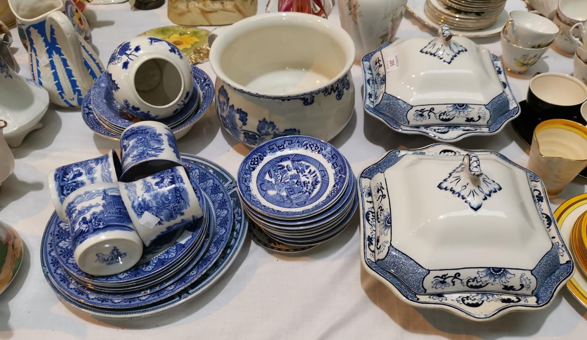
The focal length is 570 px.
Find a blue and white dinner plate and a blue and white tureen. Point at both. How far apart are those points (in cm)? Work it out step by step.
Blue and white dinner plate: pixel (199, 268), depth ≈ 66.5 cm
Blue and white tureen: pixel (461, 232), depth ≈ 62.9 cm
Offset across the image ≈ 29.9 cm
Depth offset = 66.5 − 62.9 = 3.6 cm
Total distance = √(offset across the image² + depth offset²) = √(29.9² + 3.6²) = 30.1 cm
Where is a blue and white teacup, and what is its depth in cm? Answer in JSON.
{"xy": [102, 229], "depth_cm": 61.8}
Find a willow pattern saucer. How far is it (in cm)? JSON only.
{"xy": [293, 177], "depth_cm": 74.3}
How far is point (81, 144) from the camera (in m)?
0.88
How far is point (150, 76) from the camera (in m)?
0.86
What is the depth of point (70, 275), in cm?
66.3
